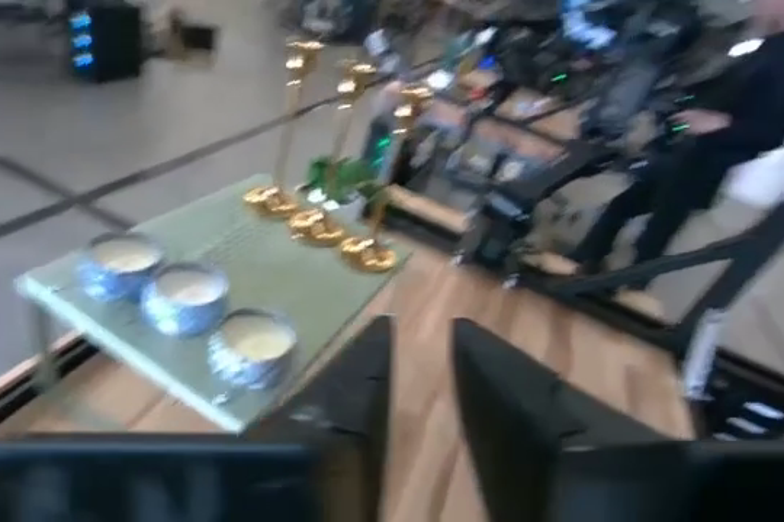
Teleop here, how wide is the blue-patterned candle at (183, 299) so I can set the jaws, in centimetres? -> About 6.3 cm
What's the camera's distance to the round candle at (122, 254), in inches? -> About 15.0 in
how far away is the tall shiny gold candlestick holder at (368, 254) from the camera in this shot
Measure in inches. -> About 20.6 in
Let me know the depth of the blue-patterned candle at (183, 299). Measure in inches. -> About 14.0 in
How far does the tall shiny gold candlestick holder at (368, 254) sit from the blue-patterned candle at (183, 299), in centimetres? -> About 21.8 cm
